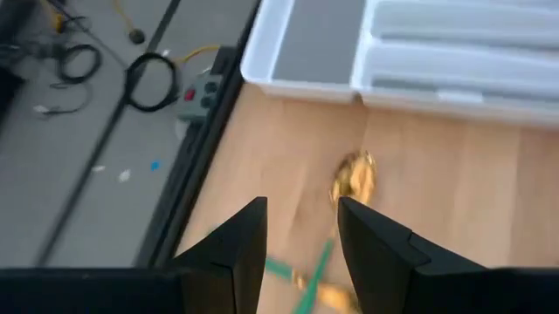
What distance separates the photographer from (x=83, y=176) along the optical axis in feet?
4.814

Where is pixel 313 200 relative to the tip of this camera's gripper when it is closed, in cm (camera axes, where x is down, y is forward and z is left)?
(2.2, 17.8, -2.2)

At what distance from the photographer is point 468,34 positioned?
294mm

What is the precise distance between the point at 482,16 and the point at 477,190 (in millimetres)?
178

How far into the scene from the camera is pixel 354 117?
305mm

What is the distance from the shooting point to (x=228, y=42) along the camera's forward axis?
152.9cm

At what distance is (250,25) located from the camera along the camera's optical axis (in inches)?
13.61

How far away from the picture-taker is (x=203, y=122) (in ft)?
1.076

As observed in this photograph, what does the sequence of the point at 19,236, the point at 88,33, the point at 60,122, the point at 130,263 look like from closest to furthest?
1. the point at 130,263
2. the point at 19,236
3. the point at 60,122
4. the point at 88,33

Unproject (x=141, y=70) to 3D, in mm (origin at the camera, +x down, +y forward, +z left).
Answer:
(-502, 1572, 782)

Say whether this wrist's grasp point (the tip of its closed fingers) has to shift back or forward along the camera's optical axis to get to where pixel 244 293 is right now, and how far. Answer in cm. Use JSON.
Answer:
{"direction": "back", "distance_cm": 4.7}

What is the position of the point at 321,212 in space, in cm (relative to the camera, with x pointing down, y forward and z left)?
(5.2, 28.1, -4.0)

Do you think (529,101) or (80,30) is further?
(80,30)

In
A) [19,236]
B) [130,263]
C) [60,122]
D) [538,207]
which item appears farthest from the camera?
[60,122]

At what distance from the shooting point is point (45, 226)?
55.89 inches

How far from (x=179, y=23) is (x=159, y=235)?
1.694 meters

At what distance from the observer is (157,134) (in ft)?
4.721

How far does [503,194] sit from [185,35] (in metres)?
1.732

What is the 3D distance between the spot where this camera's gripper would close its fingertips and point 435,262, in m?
0.056

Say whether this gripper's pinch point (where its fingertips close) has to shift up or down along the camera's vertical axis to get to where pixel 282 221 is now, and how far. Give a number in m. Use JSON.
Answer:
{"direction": "down", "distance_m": 0.044}

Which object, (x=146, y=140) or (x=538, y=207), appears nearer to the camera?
(x=538, y=207)

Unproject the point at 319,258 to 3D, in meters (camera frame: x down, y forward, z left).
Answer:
(0.094, 0.268, -0.036)

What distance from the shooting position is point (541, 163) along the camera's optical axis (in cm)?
25.2

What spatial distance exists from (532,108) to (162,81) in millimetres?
1580

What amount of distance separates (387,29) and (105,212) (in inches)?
58.85

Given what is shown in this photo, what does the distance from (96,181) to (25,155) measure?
0.569 meters

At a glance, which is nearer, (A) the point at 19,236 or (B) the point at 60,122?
(A) the point at 19,236
